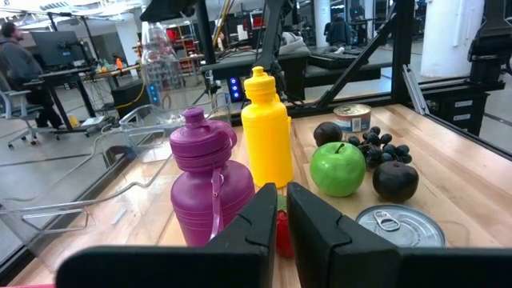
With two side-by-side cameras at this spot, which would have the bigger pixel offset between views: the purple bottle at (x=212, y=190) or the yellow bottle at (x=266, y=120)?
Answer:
the purple bottle
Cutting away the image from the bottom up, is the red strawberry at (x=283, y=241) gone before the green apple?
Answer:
yes
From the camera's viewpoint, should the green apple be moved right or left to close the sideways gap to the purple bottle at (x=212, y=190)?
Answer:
left
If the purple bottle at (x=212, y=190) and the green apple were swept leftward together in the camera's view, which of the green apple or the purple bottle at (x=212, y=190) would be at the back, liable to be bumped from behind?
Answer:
the green apple
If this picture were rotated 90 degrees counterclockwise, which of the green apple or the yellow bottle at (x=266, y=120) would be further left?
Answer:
the yellow bottle
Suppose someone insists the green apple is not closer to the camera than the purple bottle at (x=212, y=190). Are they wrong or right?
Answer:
right
